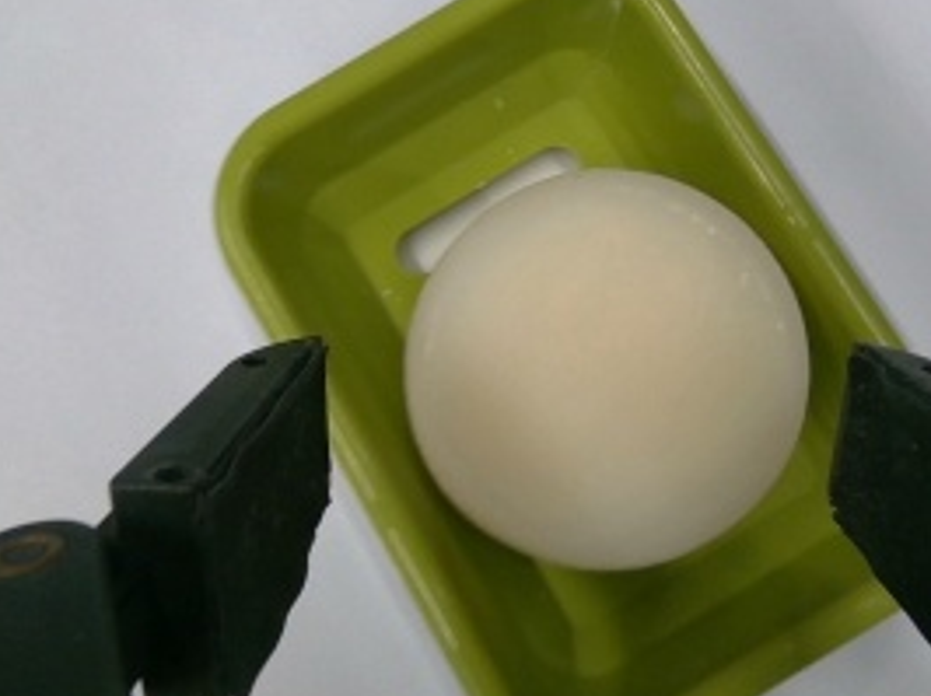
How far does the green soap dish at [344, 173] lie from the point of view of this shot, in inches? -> 5.9 in
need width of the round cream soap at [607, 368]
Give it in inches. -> 2.5 in
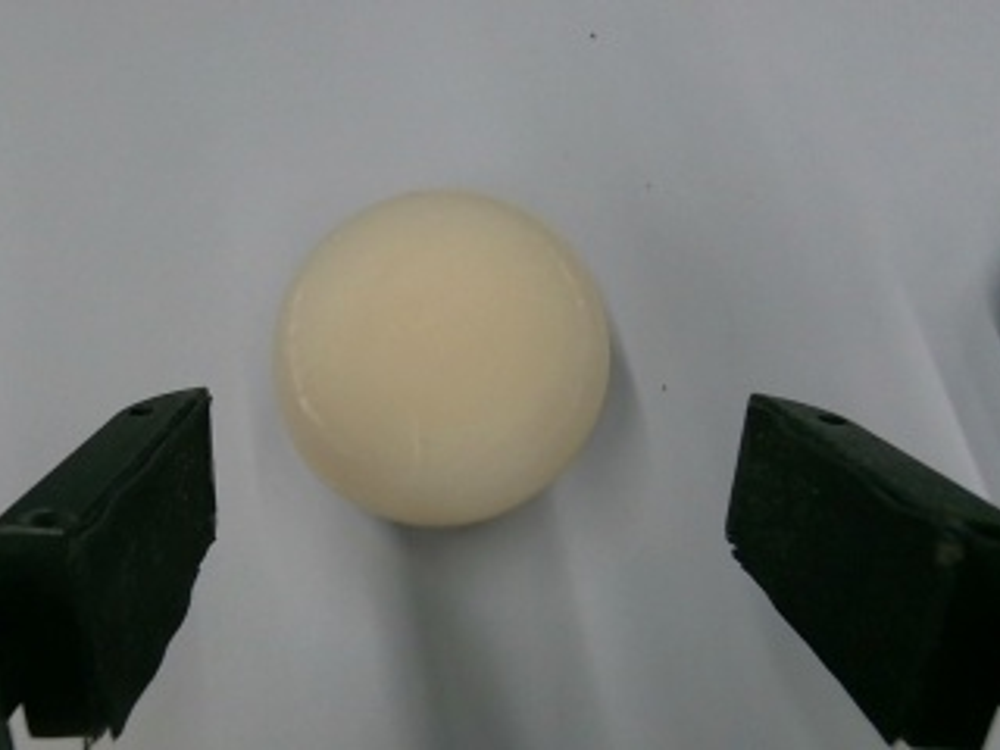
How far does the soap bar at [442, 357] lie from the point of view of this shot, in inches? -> 4.7 in
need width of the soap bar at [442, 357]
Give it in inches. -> 2.4 in
